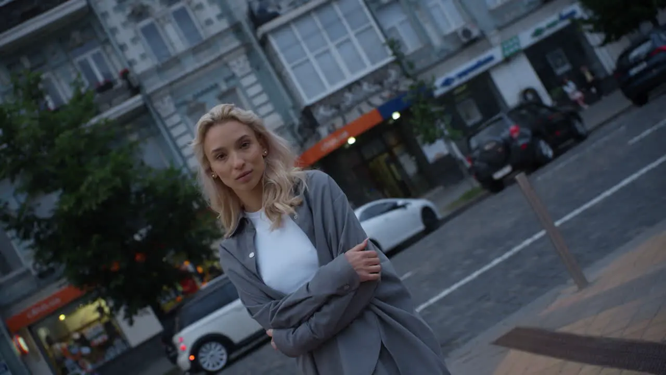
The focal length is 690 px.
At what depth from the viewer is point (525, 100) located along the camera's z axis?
25.4 m

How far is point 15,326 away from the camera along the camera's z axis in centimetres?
2347

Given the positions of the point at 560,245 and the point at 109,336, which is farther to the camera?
the point at 109,336

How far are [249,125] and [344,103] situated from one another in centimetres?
2110

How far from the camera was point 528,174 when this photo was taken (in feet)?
54.4

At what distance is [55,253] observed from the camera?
18297mm

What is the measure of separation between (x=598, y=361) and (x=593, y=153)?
11.3 metres

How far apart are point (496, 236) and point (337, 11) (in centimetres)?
1472

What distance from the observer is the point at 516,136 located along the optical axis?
16484 mm

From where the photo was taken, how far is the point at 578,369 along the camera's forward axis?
3947 millimetres

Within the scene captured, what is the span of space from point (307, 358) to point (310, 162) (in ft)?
67.3

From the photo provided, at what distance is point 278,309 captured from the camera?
2.30m

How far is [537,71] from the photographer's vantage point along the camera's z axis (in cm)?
2648

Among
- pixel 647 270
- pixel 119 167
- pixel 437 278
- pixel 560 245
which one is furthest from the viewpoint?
pixel 119 167

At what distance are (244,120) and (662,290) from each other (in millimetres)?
3126

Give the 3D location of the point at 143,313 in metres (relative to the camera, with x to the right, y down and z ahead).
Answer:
(-5.47, 3.64, 19.81)

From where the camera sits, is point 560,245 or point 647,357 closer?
point 647,357

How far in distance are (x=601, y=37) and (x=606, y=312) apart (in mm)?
24120

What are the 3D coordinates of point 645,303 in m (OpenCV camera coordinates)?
(1.94, 0.72, 4.26)

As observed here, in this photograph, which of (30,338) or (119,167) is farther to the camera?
(30,338)

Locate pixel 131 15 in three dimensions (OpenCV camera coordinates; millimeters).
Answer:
(-6993, -5946, 23812)

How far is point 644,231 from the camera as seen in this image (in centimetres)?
694

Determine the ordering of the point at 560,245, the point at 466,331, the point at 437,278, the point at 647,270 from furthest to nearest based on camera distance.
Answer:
1. the point at 437,278
2. the point at 466,331
3. the point at 560,245
4. the point at 647,270
